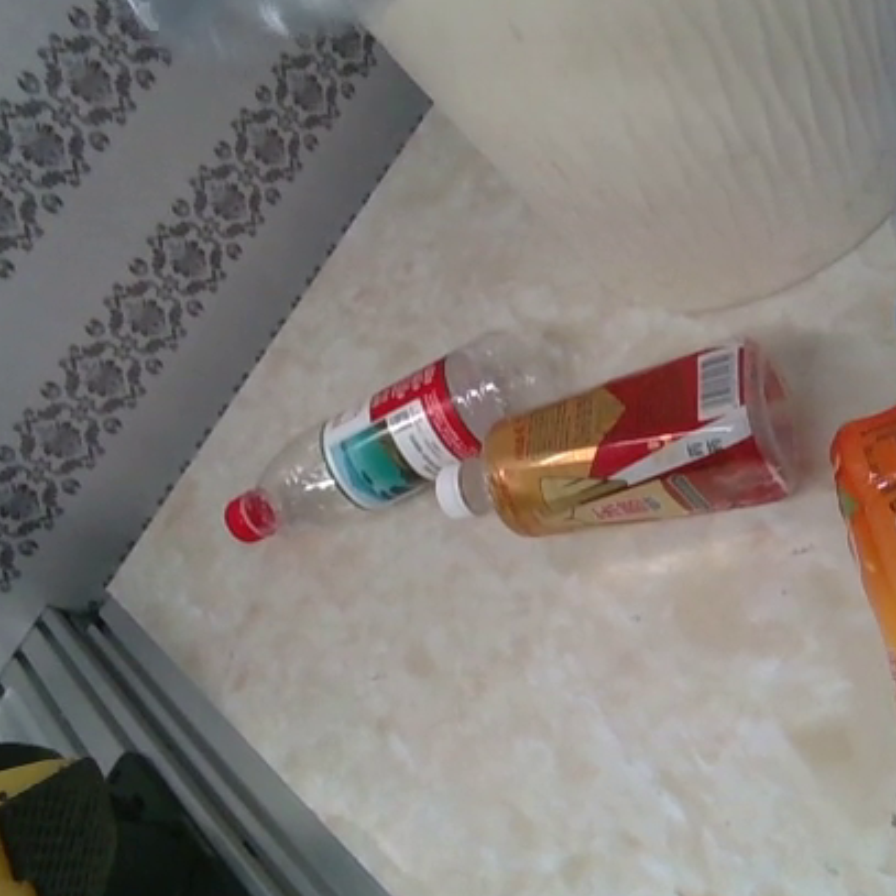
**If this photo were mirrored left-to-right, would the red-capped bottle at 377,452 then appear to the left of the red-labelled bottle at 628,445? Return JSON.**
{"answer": "no"}

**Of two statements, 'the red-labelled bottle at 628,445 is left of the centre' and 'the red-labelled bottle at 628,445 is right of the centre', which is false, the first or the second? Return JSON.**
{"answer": "the first"}

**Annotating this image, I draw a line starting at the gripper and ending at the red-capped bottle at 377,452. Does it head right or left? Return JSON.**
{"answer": "left"}

